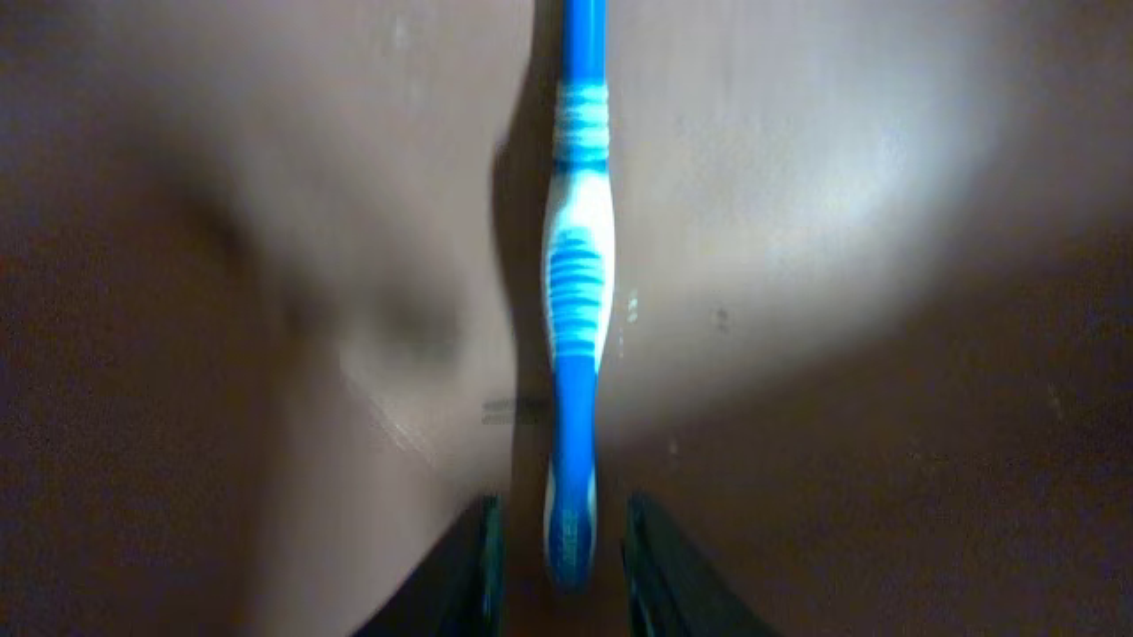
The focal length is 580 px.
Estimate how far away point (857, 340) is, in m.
0.123
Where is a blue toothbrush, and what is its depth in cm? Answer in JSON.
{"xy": [579, 202], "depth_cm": 9.7}
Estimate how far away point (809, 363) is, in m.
0.126
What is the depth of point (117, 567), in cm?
7.6
